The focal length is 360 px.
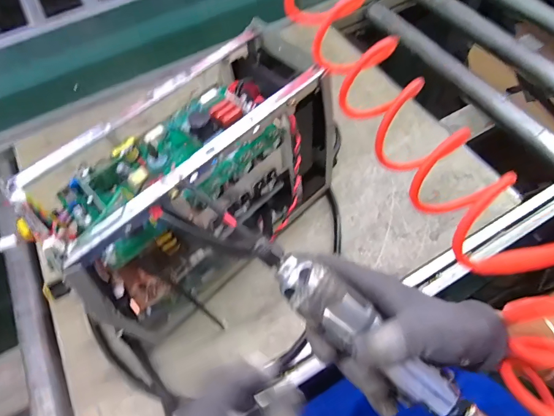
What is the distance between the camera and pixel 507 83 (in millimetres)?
922

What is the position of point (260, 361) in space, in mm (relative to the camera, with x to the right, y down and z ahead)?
(-20, 200, 466)

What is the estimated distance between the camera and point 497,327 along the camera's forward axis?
0.264 metres

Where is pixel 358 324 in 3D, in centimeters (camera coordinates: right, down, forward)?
(5.9, 8.4, 25.3)

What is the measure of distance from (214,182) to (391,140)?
0.369 metres

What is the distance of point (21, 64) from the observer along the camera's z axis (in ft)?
3.036

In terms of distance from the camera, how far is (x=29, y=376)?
0.506 meters

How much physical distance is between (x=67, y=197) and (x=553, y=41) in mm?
1081

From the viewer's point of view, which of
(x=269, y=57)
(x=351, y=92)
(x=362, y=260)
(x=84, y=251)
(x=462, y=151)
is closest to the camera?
(x=84, y=251)

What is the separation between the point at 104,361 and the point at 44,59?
832 millimetres

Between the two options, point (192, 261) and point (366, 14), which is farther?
point (366, 14)

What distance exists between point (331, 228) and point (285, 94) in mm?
238

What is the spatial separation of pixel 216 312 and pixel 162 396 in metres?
0.117

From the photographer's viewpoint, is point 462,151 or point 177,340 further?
point 462,151

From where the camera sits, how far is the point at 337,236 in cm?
53.7

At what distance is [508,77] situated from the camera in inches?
35.79

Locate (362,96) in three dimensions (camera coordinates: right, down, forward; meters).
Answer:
(0.178, -0.230, 0.727)

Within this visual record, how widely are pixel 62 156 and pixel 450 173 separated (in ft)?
1.795

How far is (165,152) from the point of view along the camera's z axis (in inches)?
15.99

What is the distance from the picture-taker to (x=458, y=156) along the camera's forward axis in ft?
1.892

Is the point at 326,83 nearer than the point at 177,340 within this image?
Yes

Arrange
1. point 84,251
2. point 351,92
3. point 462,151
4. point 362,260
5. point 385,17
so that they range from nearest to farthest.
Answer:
1. point 84,251
2. point 362,260
3. point 462,151
4. point 351,92
5. point 385,17

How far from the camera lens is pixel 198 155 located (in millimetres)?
346
